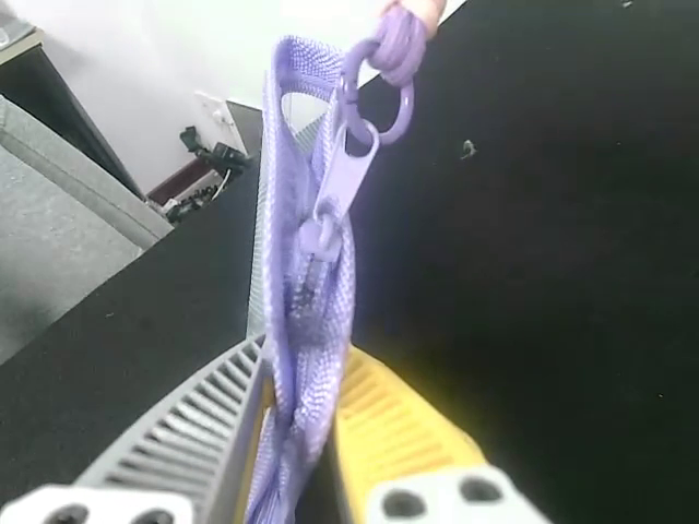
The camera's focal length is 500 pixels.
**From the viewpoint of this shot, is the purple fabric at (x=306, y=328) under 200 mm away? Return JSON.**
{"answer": true}

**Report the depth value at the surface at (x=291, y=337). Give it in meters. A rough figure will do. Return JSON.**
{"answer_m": 0.12}

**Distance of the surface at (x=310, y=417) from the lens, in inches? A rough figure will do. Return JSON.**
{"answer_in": 4}

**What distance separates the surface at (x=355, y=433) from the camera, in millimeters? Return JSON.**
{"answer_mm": 96}

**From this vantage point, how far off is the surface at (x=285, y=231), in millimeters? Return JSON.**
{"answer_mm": 123}

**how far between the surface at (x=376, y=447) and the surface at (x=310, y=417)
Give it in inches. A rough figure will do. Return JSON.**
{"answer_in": 1}

